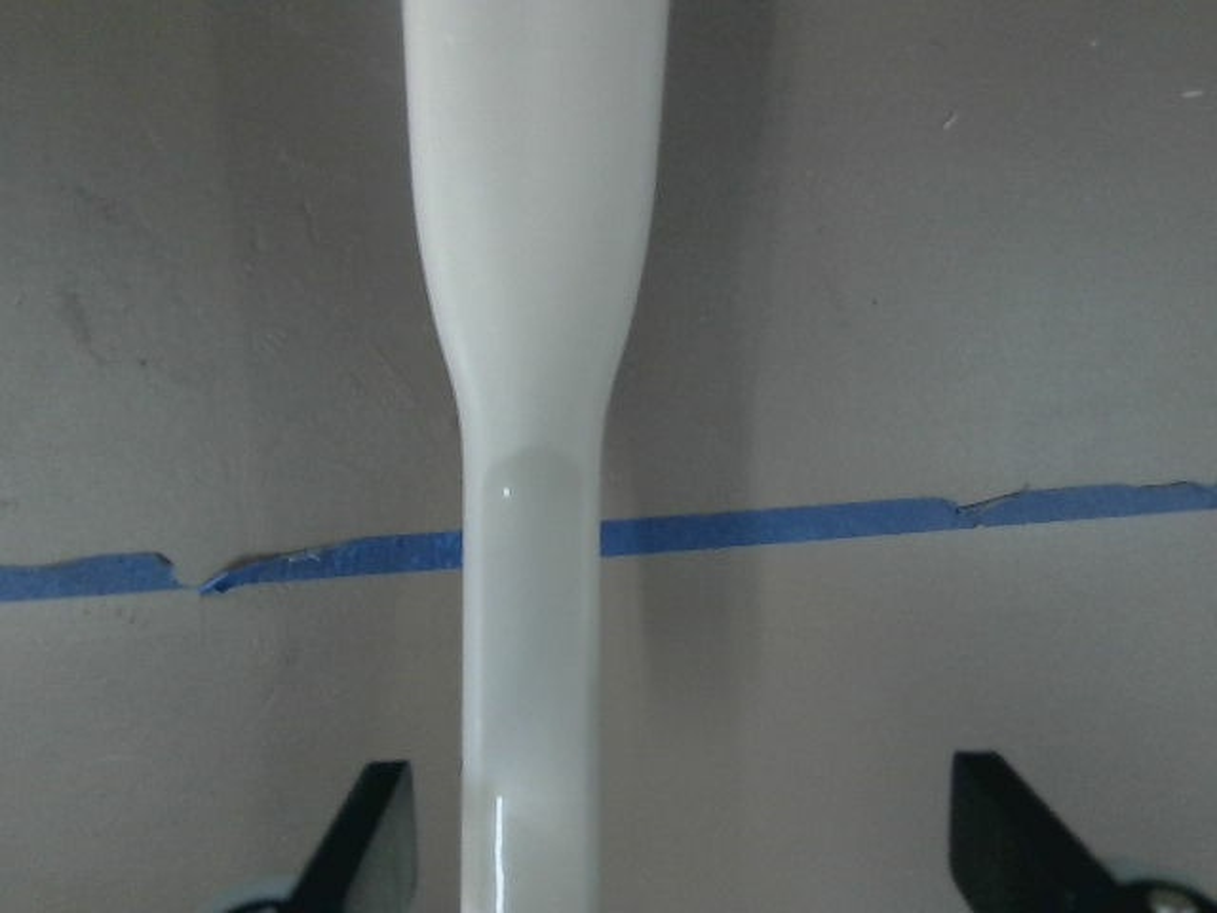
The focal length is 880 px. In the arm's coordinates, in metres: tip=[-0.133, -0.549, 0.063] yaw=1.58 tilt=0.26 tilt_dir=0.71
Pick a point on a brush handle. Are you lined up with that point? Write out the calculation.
Brush handle: at (535, 94)
Spot straight below the gripper: (615, 611)
Gap right in the picture ≈ -0.019 m
Gap up in the picture ≈ 0.116 m
Picture right, in the arm's axes = (cos(yaw), sin(yaw)) = (cos(1.58), sin(1.58)) = (-0.009, 1.000)
Picture up, in the arm's axes = (-sin(yaw), cos(yaw)) = (-1.000, -0.009)
Move = gap right * picture right + gap up * picture up = -0.019 * (-0.009, 1.000) + 0.116 * (-1.000, -0.009) = (-0.116, -0.020) m
New position = tip + move = (-0.133, -0.549) + (-0.116, -0.020) = (-0.249, -0.569) m
Length of the move = sqrt((-0.116)^2 + (-0.020)^2) = 0.118 m
Lined up (within 0.02 m)? 0.118 >= 0.02, so no
